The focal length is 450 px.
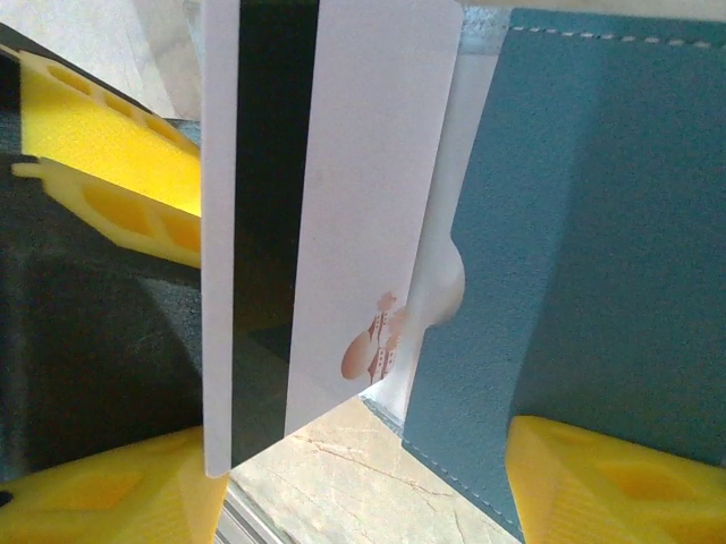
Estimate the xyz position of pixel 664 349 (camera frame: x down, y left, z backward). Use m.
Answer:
(0.014, -0.058, -0.084)

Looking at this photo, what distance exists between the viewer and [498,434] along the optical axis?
4.51 inches

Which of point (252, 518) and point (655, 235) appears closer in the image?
point (655, 235)

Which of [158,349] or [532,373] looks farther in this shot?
[532,373]

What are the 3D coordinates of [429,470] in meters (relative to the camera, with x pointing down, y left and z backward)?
(0.059, -0.022, -0.133)

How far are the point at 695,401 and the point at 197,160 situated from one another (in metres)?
0.126

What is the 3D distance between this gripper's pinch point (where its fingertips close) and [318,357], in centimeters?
2.1

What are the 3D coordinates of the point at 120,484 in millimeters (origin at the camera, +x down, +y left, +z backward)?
(34, 38, -70)

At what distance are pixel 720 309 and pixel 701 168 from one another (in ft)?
0.081

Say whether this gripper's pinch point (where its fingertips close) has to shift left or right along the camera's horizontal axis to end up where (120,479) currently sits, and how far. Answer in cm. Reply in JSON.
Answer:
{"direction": "left", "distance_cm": 3.9}

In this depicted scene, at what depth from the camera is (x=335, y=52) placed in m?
0.063

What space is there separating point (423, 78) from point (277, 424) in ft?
0.236

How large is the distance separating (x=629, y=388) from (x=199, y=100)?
15.0cm

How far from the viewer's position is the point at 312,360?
0.089 m

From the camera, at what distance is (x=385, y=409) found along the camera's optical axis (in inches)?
5.42

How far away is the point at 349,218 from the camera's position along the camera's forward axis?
8.1 cm

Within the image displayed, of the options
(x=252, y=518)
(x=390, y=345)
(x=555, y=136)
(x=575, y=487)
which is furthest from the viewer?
(x=252, y=518)

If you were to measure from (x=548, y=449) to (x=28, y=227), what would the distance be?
0.276 feet

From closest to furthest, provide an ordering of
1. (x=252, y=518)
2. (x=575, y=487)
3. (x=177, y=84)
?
(x=575, y=487), (x=177, y=84), (x=252, y=518)

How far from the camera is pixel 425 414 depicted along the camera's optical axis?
0.420 feet

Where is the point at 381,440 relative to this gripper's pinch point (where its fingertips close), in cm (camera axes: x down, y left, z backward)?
(1.8, -0.6, -5.0)

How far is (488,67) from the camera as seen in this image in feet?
0.299

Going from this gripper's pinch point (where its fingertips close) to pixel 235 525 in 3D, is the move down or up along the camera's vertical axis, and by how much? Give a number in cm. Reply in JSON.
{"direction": "down", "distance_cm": 9.1}

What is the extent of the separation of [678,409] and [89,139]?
140mm

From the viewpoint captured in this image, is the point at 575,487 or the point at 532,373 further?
the point at 532,373

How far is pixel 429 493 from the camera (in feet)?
0.446

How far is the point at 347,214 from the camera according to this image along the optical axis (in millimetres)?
80
